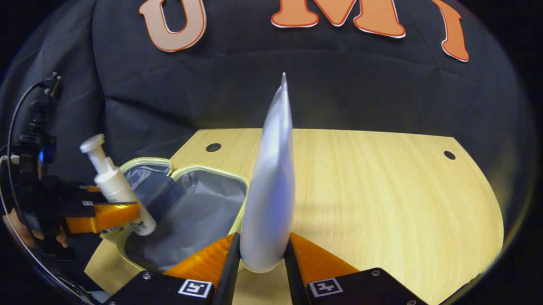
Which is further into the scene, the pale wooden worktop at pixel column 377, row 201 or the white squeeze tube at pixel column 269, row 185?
The pale wooden worktop
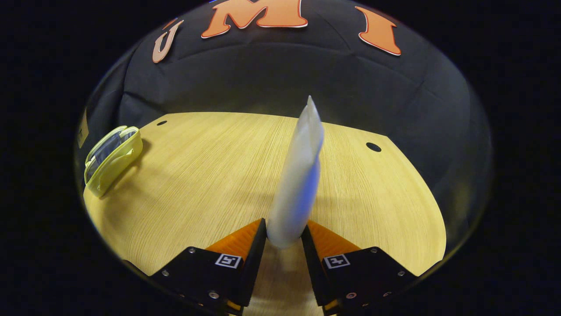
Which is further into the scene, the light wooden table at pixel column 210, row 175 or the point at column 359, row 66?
The point at column 359, row 66
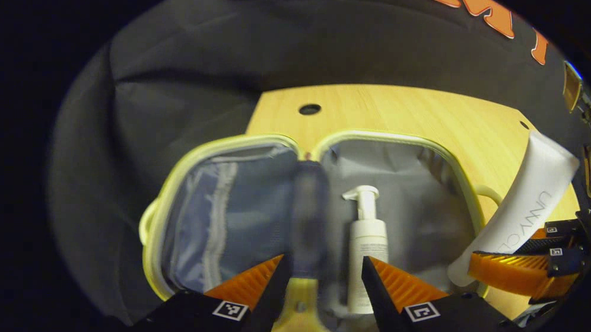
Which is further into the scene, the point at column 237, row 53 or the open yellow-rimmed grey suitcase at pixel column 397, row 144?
The point at column 237, row 53
